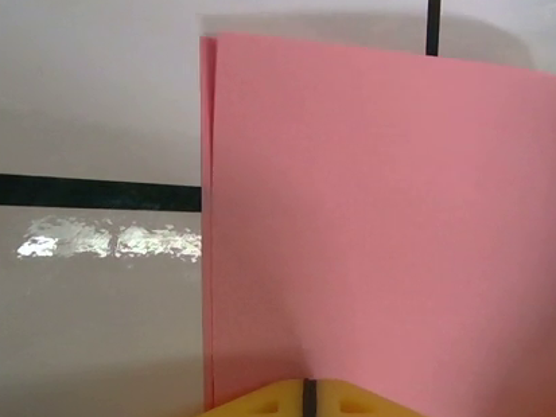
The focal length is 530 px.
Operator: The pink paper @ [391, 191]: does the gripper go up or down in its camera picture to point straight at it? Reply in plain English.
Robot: In the picture, up.
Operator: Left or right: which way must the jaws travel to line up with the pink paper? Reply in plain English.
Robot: Right.
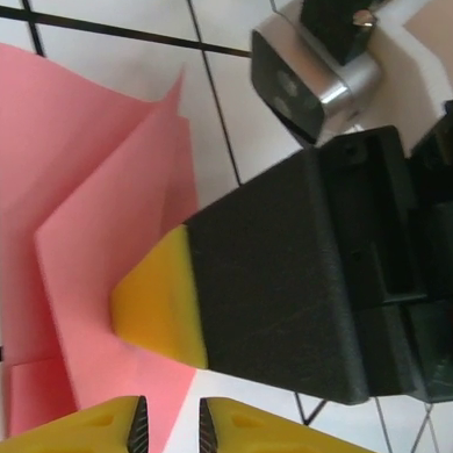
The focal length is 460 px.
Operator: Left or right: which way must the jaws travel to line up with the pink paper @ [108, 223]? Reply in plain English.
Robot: Left.
